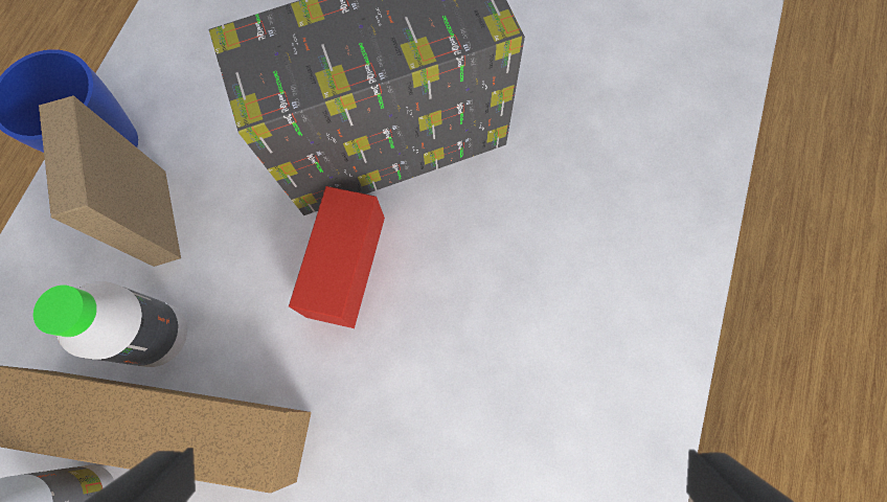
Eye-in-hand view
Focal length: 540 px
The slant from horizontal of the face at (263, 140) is 90°.
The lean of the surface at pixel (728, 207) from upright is 90°.
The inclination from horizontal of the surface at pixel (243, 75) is 0°.
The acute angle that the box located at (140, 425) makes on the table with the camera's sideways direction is 9°.
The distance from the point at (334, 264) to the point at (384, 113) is 113 mm.
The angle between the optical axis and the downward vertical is 17°.
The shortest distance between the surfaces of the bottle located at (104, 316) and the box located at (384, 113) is 123 mm.
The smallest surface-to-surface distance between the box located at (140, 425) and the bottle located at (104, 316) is 14 mm.
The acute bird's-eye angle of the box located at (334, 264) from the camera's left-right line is 77°.
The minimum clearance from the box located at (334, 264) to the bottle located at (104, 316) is 95 mm.
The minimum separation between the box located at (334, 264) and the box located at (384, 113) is 4 mm.
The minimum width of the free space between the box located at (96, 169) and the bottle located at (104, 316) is 31 mm.
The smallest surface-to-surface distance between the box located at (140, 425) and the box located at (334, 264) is 68 mm.
